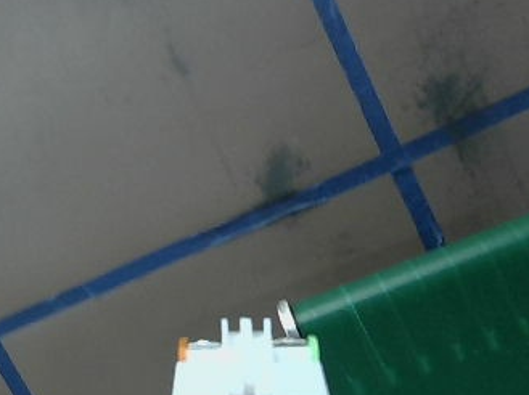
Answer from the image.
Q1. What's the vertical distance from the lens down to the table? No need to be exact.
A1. 37 cm

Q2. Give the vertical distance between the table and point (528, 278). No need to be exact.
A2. 7 cm

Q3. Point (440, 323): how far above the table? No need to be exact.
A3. 7 cm

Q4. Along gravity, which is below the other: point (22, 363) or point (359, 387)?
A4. Point (22, 363)

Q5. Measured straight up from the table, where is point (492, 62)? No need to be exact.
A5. 0 cm

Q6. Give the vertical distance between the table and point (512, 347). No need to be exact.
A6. 7 cm

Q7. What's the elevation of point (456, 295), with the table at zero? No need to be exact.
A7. 7 cm

